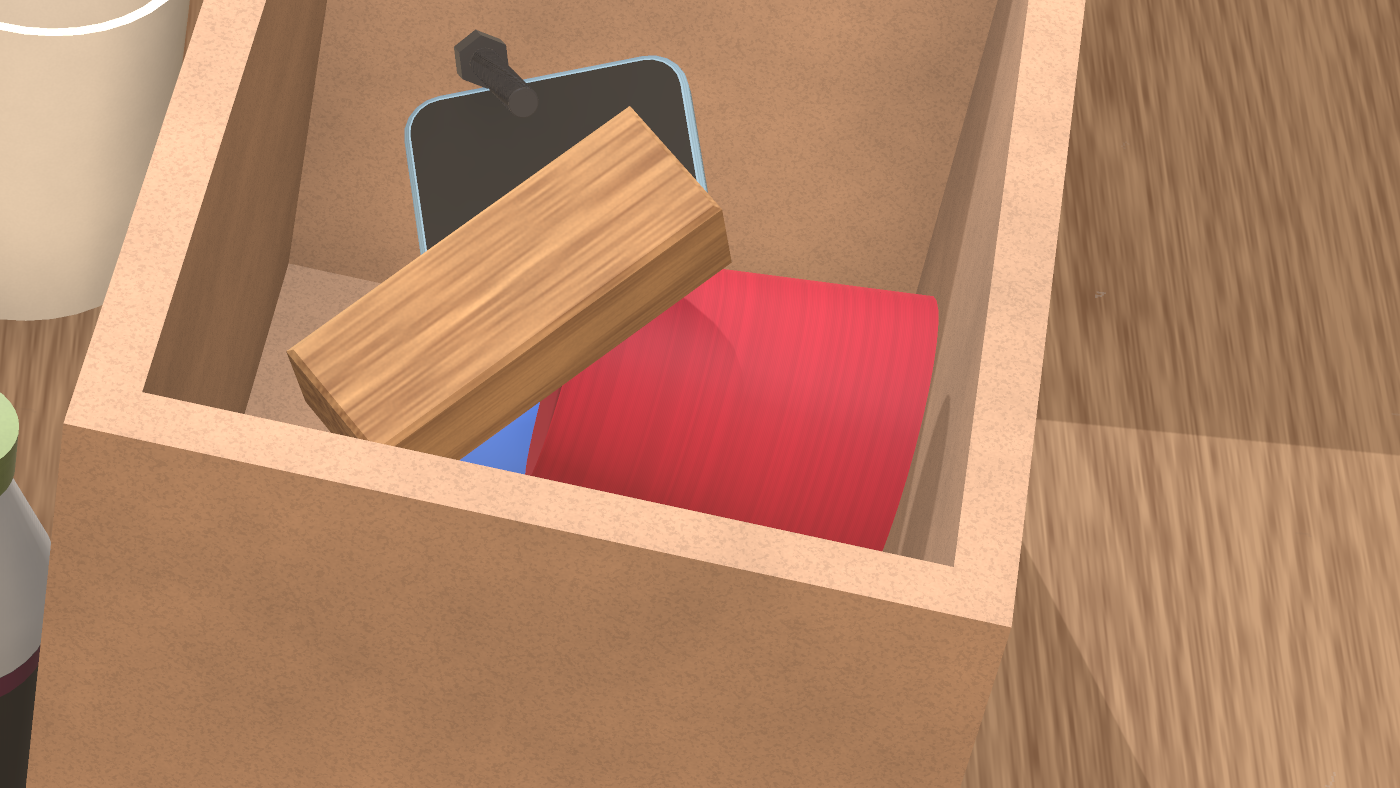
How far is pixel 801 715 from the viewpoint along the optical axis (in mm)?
1001

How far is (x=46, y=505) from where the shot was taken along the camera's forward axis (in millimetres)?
1250

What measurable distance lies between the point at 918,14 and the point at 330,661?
0.306 meters

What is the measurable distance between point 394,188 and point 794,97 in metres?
0.120

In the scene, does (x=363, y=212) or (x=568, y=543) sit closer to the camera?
(x=568, y=543)

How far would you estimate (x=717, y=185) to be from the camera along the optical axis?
1.284 meters

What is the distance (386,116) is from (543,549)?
1.081ft

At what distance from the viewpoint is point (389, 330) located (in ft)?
3.440

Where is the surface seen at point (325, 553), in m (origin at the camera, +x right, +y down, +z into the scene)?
(-0.078, 0.033, 0.986)

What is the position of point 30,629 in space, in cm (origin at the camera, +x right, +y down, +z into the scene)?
(-15.4, 5.4, 108.6)

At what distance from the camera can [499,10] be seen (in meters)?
1.252

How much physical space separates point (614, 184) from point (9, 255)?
0.908 ft

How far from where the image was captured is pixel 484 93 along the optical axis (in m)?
1.220

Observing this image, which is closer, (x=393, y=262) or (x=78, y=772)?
(x=78, y=772)

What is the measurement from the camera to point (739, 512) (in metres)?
1.080

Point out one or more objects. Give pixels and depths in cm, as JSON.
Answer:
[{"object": "bolt", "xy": [493, 72], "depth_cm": 119.5}, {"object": "cup", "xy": [755, 407], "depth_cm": 107.4}]

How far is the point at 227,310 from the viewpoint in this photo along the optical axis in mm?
1151
